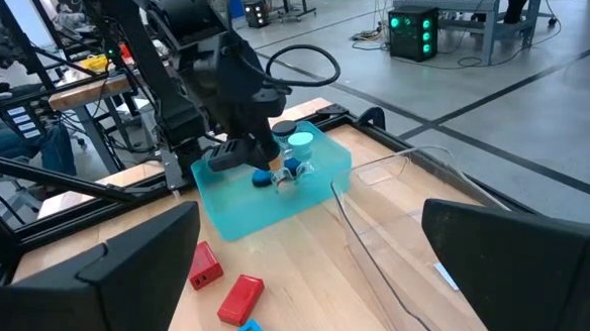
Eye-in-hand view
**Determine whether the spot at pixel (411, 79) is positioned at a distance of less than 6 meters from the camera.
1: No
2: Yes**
2

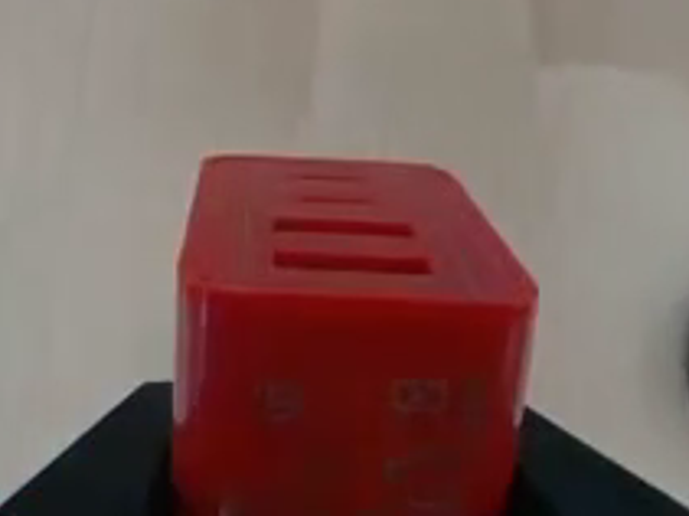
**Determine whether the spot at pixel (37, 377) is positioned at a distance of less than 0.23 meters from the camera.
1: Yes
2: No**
1

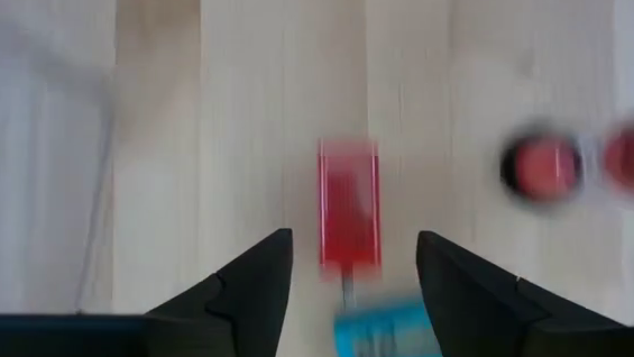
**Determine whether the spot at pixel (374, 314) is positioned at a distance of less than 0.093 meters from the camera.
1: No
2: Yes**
1

